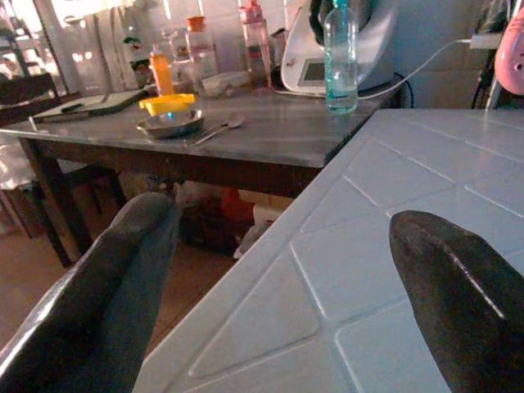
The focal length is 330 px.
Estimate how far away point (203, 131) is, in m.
0.702
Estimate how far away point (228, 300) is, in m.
0.239
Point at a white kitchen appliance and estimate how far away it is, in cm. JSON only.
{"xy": [303, 61], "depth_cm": 87.8}
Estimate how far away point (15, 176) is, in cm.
136.0
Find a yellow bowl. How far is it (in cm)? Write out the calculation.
Location: (172, 102)
Endpoints: (142, 108), (194, 98)
Size in pixels = sqrt((194 - 142)**2 + (108 - 98)**2) = 53 px
True size ~ 13.2 cm
Distance from the camera = focal length * true size / size in pixels = 330 * 13.2 / 53 = 82.2 cm
